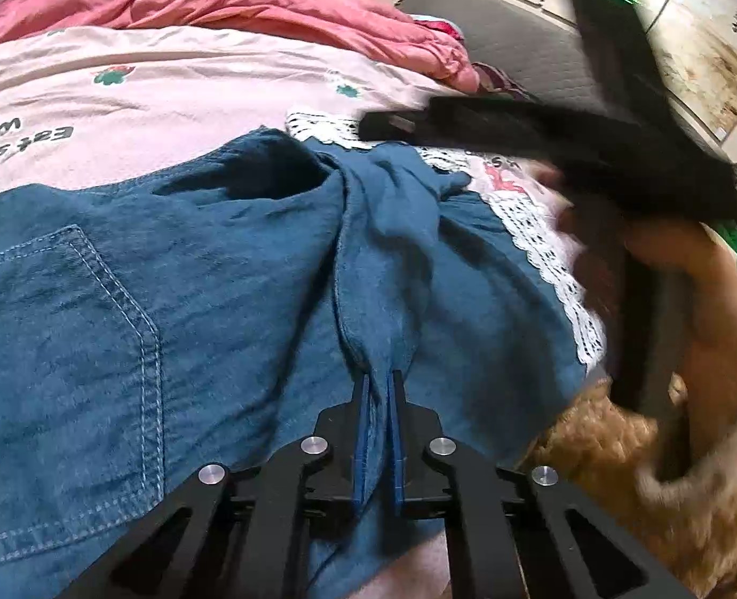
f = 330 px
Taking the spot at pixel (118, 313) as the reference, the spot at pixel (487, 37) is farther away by 1141 mm.
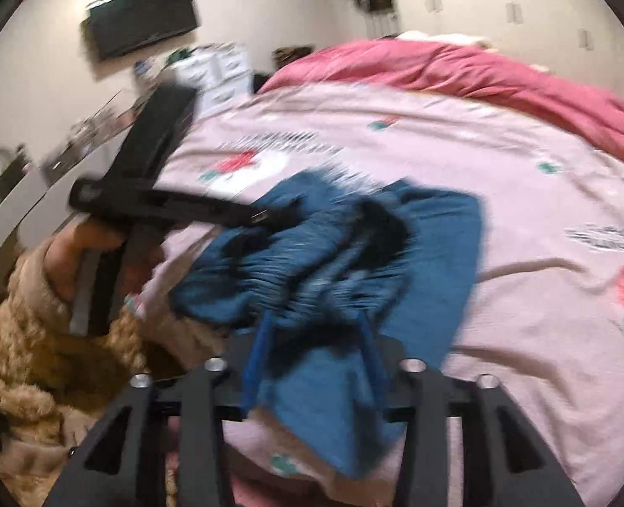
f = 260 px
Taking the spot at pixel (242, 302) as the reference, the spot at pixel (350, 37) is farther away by 2320 mm.
